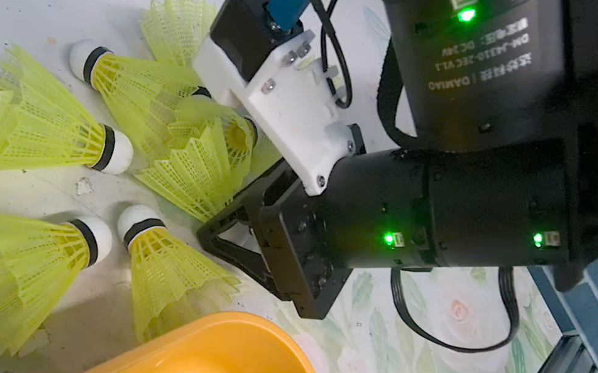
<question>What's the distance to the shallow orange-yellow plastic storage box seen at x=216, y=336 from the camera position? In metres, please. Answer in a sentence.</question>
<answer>It's 0.203 metres away.</answer>
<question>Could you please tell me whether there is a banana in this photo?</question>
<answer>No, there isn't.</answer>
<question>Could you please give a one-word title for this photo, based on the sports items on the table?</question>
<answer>Shuttlecocks</answer>
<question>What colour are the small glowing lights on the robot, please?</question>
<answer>The small glowing lights are green.</answer>
